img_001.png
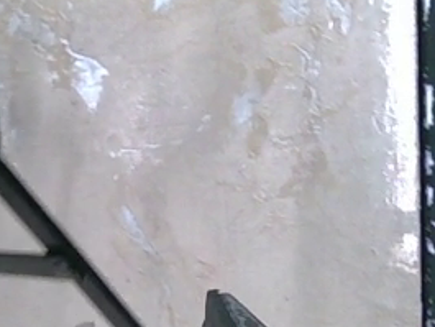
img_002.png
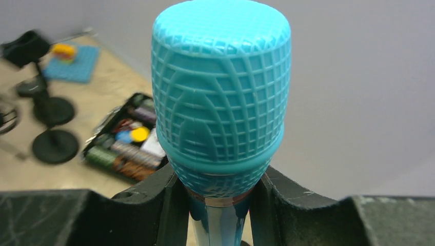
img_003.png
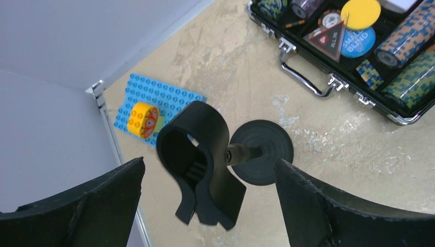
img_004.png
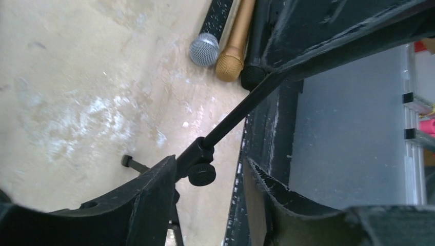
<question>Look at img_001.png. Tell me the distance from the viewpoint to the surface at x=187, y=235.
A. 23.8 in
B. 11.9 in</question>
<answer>B</answer>
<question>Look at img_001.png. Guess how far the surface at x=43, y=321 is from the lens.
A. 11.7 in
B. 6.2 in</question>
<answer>A</answer>
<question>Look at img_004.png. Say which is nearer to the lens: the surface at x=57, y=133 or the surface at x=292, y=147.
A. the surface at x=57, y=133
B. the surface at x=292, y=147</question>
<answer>A</answer>
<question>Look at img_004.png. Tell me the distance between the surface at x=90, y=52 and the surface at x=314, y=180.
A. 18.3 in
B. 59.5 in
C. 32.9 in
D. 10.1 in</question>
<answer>A</answer>
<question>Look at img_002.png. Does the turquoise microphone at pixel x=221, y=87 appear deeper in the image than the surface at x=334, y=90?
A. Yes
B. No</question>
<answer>B</answer>
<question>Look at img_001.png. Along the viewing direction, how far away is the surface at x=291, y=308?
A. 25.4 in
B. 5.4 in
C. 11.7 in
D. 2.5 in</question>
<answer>C</answer>
